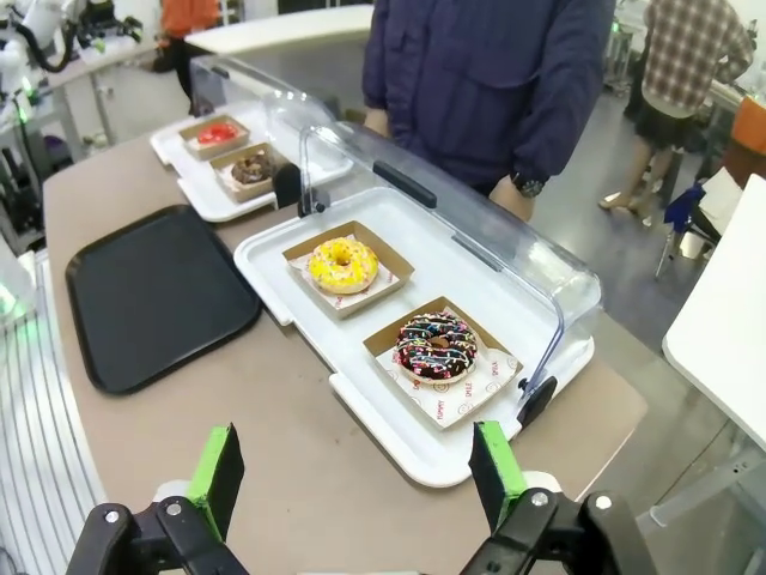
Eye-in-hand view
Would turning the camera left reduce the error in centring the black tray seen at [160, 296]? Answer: yes
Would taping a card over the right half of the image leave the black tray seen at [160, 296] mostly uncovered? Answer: yes
